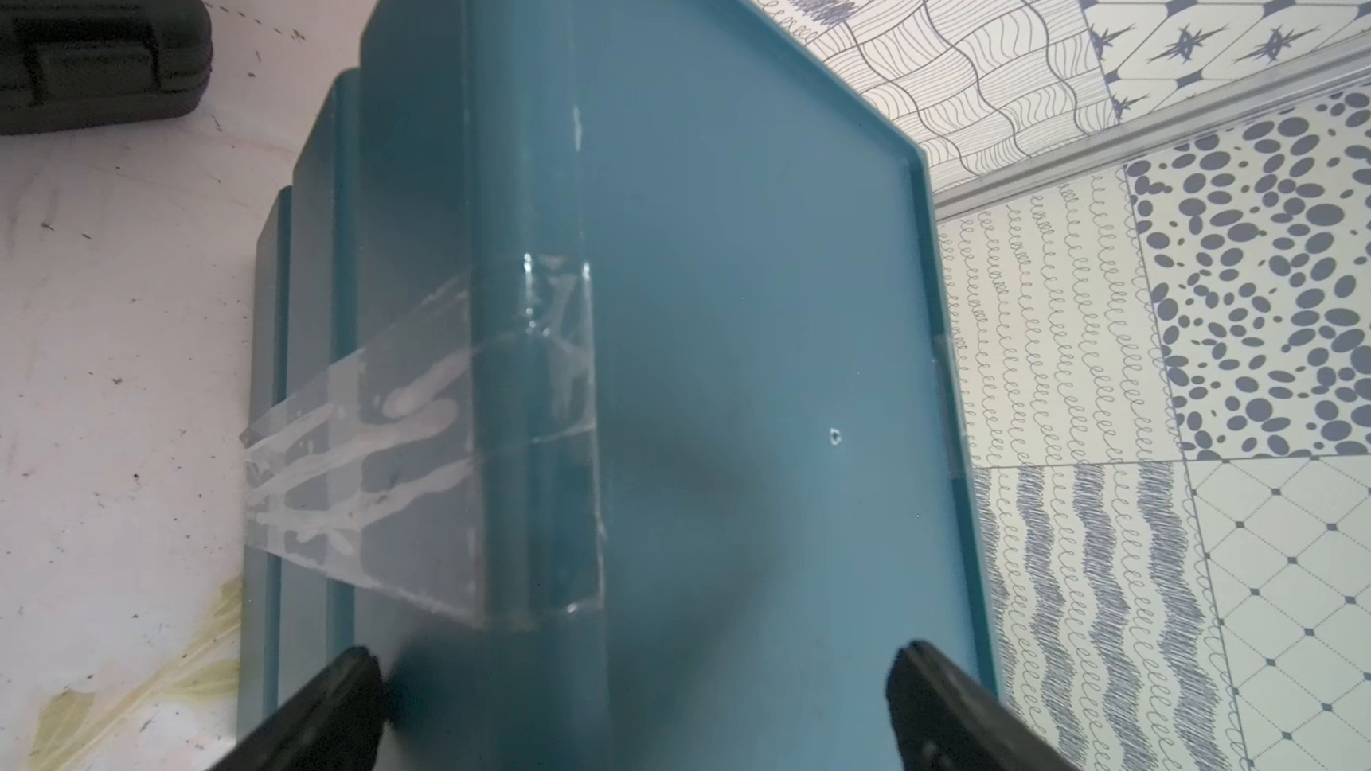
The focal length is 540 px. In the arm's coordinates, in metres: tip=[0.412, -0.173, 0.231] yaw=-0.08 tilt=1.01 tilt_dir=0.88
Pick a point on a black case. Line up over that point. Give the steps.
Black case: pixel (33, 14)
Spot straight below the gripper: (639, 675)
Error right in the picture ≈ -0.124 m
Error up in the picture ≈ 0.166 m
Picture right, in the arm's axes = (cos(yaw), sin(yaw)) = (cos(-0.08), sin(-0.08)) = (0.997, -0.080)
Picture up, in the arm's axes = (-sin(yaw), cos(yaw)) = (0.080, 0.997)
Move = error right * picture right + error up * picture up = -0.124 * (0.997, -0.080) + 0.166 * (0.080, 0.997) = (-0.110, 0.175) m
Target = tip + move = (0.412, -0.173) + (-0.110, 0.175) = (0.302, 0.002) m
Distance to move = sqrt((-0.110)^2 + 0.175^2) = 0.207 m
Already lined up (within 0.02 m)? 0.207 >= 0.02, so no
